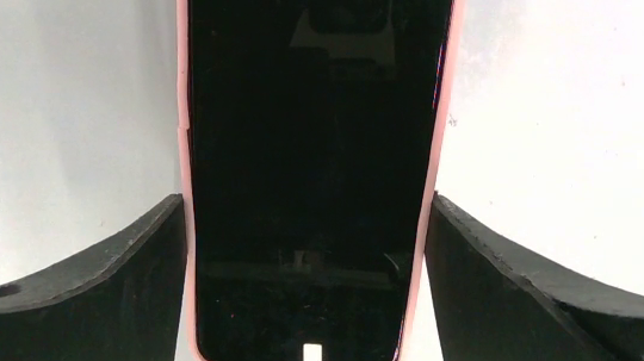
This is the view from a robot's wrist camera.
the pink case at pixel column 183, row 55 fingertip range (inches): 2
